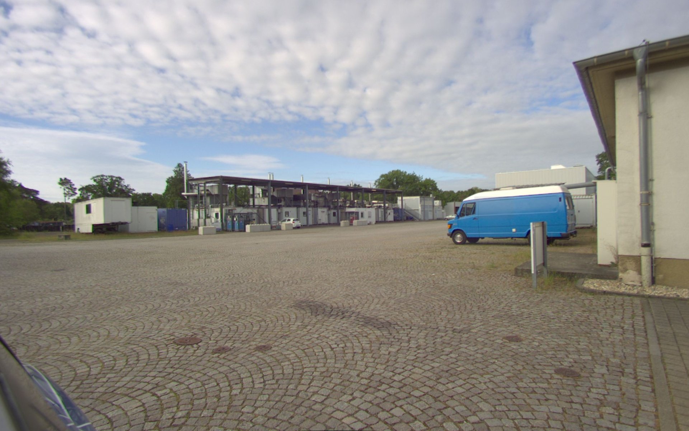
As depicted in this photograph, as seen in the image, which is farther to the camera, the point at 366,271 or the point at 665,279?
the point at 366,271

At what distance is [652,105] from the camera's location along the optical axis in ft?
21.3

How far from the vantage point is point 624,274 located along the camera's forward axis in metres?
6.79

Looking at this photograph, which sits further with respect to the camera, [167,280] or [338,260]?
[338,260]

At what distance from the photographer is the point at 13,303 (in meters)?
7.47

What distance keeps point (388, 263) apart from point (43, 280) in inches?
426

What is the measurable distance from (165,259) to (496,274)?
564 inches

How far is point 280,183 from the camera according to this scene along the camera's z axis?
2081 inches

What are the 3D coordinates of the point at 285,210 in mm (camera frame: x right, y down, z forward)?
(-8537, -573, 56531)

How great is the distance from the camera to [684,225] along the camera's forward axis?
628cm

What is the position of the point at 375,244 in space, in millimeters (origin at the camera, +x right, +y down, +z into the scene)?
(1932, 1585, 19225)

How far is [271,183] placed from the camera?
51831 millimetres

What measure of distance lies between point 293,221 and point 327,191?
24.7 metres

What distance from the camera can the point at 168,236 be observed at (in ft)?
122

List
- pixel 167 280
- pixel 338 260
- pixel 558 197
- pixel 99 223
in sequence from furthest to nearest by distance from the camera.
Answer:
pixel 99 223
pixel 558 197
pixel 338 260
pixel 167 280

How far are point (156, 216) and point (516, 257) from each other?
3985 cm

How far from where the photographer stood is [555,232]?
46.8ft

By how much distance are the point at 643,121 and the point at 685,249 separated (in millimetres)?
2318

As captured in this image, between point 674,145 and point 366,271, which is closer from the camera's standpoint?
point 674,145

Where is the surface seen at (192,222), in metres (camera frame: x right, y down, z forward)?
(-20.17, 1.13, 49.41)

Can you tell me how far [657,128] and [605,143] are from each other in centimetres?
1013

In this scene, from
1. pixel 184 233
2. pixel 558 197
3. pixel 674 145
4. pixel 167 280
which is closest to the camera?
pixel 674 145

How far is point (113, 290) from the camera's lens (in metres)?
8.82
